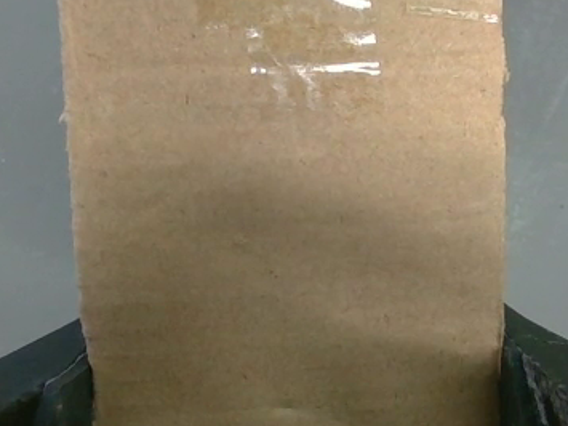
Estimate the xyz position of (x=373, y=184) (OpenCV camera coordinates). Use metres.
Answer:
(0.013, -0.004, 0.088)

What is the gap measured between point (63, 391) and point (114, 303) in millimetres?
14

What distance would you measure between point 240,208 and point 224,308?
0.015m

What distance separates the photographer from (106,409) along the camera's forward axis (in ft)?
0.307

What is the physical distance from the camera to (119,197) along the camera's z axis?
0.088 m

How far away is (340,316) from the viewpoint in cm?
9.1

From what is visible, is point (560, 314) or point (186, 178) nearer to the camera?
point (186, 178)

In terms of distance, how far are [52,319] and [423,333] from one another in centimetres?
33.3

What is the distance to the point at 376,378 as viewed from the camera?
9.2 centimetres

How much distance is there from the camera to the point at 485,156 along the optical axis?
0.088 m

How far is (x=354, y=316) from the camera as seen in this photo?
0.091m

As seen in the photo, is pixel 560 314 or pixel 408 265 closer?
pixel 408 265

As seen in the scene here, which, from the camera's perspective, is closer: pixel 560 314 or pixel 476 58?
pixel 476 58

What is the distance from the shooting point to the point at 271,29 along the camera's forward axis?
8.5 cm

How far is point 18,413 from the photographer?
0.231 feet

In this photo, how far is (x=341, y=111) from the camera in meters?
0.087

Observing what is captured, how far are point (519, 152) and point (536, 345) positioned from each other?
269 millimetres

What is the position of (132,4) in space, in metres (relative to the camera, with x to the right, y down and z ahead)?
(-0.021, -0.028, 0.085)

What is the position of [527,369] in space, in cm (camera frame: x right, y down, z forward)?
(3.4, 2.2, 8.7)

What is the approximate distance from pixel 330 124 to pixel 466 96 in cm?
2.0

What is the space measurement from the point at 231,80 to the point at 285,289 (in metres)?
0.030
